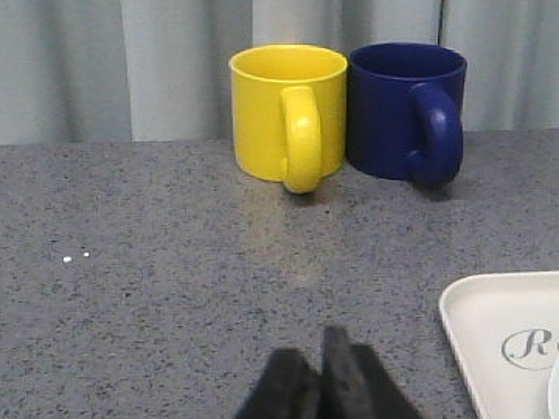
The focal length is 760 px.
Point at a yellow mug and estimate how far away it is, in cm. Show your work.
Location: (288, 87)
Endpoints: (233, 118), (343, 118)
Apparent size = 343 − 233 = 110 px
Actual size ≈ 8.3 cm
Distance = focal length × actual size / apparent size = 760 × 8.3 / 110 = 57.3 cm
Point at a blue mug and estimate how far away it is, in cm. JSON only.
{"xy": [404, 86], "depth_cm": 53.7}
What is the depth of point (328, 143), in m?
0.571
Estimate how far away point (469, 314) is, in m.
0.428
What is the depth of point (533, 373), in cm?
38.6
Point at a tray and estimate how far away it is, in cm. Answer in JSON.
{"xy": [508, 320], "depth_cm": 42.3}
